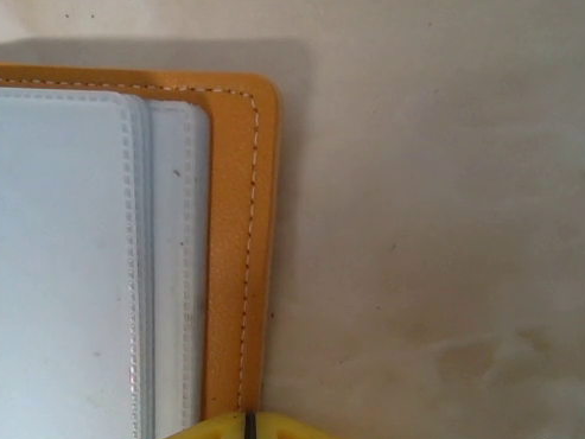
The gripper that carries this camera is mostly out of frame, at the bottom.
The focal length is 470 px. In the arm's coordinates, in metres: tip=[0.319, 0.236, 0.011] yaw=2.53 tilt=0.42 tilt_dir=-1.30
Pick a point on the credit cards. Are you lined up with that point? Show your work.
Credit cards: at (18, 291)
Going straight down, the gripper lands at: (255, 430)
Gap right in the picture ≈ -0.043 m
Gap up in the picture ≈ 0.030 m
Picture right, in the arm's axes = (cos(yaw), sin(yaw)) = (cos(2.53), sin(2.53)) = (-0.819, 0.574)
Picture up, in the arm's axes = (-sin(yaw), cos(yaw)) = (-0.574, -0.819)
Move = gap right * picture right + gap up * picture up = -0.043 * (-0.819, 0.574) + 0.030 * (-0.574, -0.819) = (0.018, -0.049) m
New position = tip + move = (0.319, 0.236) + (0.018, -0.049) = (0.337, 0.187) m
Distance to move = sqrt(0.018^2 + (-0.049)^2) = 0.052 m
Lined up (within 0.02 m)? 0.052 >= 0.02, so no
